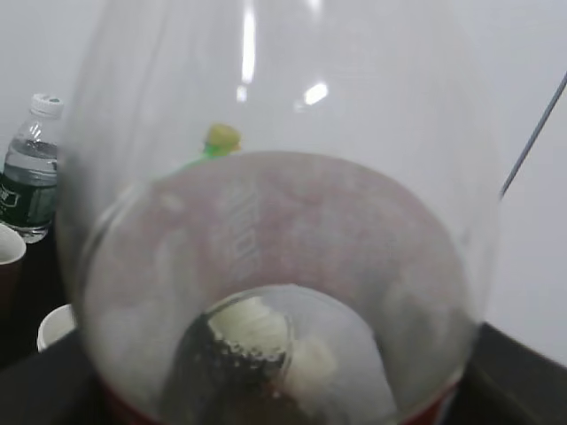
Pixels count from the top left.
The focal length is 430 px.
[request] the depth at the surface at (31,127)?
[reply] 46.6 cm
